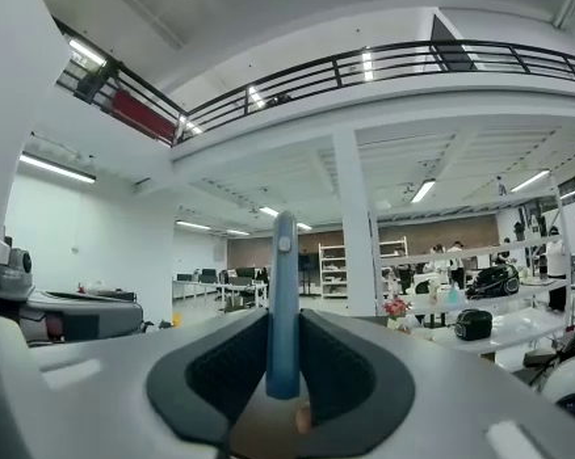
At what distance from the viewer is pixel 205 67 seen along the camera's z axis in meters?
2.775

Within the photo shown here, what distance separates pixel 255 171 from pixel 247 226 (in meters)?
3.067

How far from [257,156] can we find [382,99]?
54.29 inches

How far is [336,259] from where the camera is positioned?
5.303 meters

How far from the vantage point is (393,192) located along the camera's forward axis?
3613 millimetres

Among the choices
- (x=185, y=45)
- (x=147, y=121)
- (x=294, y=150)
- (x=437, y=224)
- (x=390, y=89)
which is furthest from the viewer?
(x=437, y=224)

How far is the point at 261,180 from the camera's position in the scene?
3.273 meters

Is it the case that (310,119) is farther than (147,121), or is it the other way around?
(147,121)

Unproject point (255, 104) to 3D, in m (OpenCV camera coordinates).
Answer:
(-0.436, -1.685, 2.366)

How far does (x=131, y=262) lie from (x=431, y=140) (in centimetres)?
493.6

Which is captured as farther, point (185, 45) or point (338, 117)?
point (185, 45)

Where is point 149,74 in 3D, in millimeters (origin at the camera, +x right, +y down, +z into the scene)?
(-3051, -3368, 3084)

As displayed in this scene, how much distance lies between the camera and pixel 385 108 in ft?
4.925

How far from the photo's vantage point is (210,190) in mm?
3293

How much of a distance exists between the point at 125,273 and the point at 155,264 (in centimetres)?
63.3

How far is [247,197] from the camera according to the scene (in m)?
4.143

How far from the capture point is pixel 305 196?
4189 mm

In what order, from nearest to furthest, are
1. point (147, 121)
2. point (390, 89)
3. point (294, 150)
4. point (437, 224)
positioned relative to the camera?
point (390, 89) → point (294, 150) → point (147, 121) → point (437, 224)

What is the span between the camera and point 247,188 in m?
3.629

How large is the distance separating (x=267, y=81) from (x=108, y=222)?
10.827 feet

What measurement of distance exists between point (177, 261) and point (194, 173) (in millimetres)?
3468

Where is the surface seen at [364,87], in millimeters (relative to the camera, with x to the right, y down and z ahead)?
(707, -1299, 1499)

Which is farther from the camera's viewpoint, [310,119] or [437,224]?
[437,224]
